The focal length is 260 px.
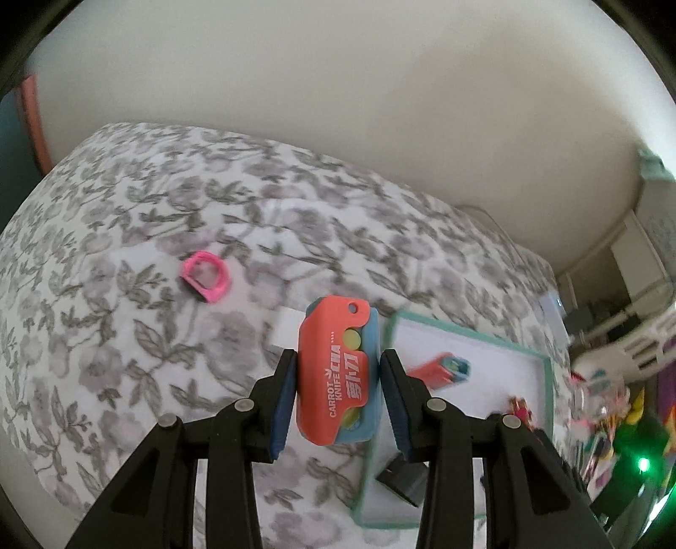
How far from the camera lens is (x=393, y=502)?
0.197m

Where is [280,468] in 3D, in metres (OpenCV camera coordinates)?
(-0.053, 0.169, 0.199)

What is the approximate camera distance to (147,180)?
32.9cm

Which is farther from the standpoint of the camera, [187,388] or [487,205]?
[487,205]

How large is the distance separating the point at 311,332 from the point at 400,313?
18.3 cm

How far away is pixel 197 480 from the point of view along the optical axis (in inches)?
6.69

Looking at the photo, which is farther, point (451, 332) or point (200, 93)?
point (200, 93)

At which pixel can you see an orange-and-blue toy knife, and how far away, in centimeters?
(335, 371), 10.9 centimeters

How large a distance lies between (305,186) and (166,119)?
0.446 metres

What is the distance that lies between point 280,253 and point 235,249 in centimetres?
5.8

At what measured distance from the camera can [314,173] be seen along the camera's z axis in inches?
16.14

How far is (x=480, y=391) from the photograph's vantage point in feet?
0.921

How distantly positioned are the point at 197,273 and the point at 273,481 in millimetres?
242

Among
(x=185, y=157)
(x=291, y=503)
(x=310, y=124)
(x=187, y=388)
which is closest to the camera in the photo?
(x=291, y=503)

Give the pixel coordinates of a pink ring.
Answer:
(205,283)

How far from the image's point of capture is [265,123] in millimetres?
430

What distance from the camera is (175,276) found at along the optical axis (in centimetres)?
26.6

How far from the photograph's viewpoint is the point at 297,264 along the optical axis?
305 mm

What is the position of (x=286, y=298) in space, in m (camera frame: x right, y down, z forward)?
(-0.057, 0.010, 0.288)
